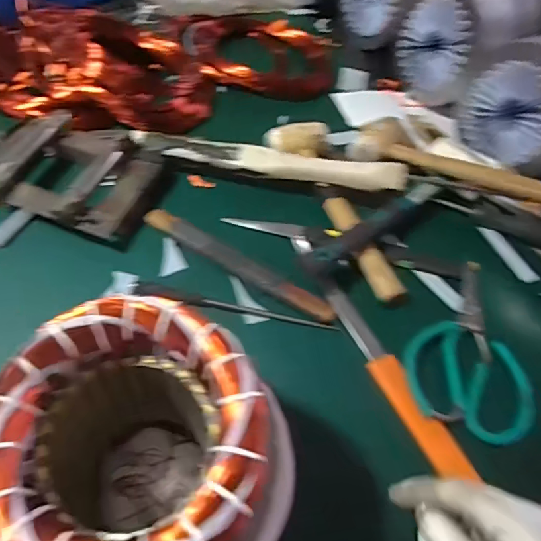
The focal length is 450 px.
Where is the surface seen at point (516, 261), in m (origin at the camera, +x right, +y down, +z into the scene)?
(0.267, -0.010, 0.526)

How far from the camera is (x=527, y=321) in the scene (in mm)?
592

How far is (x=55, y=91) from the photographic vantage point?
609 millimetres

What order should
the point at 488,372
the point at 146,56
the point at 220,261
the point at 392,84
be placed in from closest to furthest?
the point at 488,372 → the point at 220,261 → the point at 146,56 → the point at 392,84

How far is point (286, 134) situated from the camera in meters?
0.558

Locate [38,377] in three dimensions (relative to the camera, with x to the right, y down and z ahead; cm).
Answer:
(-11.7, 5.3, 21.6)

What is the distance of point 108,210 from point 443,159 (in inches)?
15.88

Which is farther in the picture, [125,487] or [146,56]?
[146,56]

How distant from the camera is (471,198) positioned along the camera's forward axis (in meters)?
0.578

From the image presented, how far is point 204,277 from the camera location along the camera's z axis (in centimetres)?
47.7

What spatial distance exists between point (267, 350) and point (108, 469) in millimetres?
171

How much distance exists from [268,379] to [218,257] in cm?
14.2

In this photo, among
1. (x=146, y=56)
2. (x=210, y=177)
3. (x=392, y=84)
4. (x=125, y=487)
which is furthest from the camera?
(x=392, y=84)

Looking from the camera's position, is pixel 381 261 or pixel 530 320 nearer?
pixel 381 261

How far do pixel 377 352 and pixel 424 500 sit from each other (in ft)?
0.472

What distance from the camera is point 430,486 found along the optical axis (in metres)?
0.314

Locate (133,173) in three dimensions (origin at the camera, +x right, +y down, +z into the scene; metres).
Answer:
(-0.164, -0.116, 0.517)

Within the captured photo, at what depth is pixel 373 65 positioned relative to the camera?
81.7cm

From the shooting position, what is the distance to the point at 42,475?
0.720ft

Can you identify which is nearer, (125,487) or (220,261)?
(125,487)

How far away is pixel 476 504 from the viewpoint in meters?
0.303

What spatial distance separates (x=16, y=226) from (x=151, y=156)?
17.5 centimetres

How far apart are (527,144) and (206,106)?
408mm
